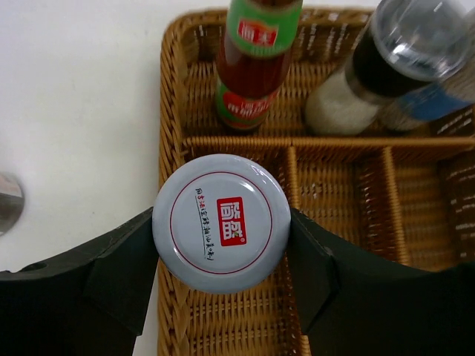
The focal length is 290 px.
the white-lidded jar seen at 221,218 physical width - 5.8 centimetres
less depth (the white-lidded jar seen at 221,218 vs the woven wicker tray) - The white-lidded jar
